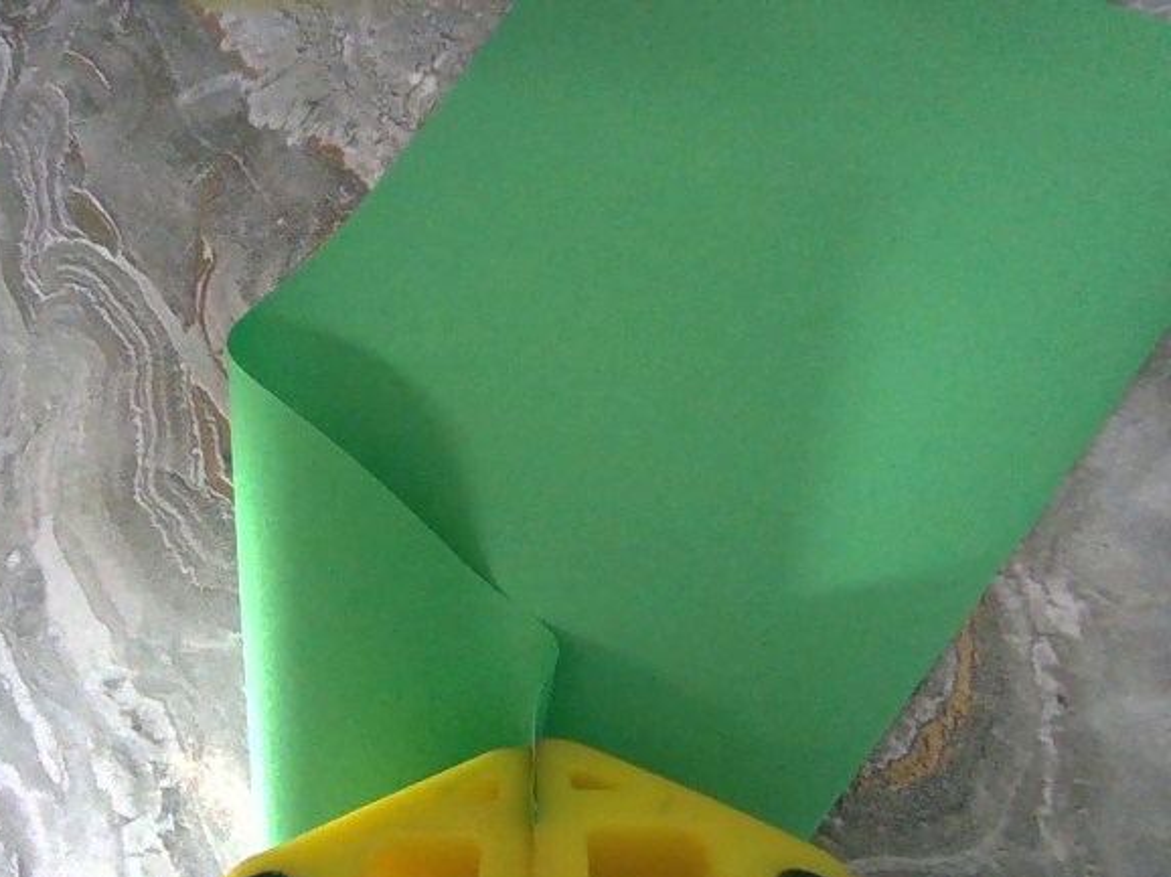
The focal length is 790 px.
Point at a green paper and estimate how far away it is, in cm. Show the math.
Location: (728, 325)
Edge pixels: (233, 420), (1101, 420)
Size in pixels = 1101 - 233 = 868 px
Actual size: about 11.2 cm
Distance from the camera = focal length * actual size / size in pixels = 790 * 11.2 / 868 = 10.2 cm
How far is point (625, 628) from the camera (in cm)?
9.7
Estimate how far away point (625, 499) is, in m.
0.10
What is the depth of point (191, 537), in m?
0.12
